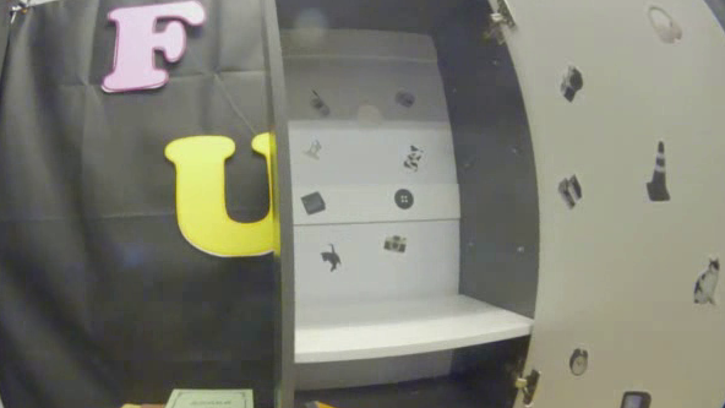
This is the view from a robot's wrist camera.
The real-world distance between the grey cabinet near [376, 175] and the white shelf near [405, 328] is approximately 0.359 meters.
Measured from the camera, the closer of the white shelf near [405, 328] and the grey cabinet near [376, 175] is the white shelf.
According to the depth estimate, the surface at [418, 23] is 0.778 meters from the camera.
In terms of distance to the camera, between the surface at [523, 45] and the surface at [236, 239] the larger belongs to the surface at [236, 239].
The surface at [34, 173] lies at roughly 0.714 meters from the camera.
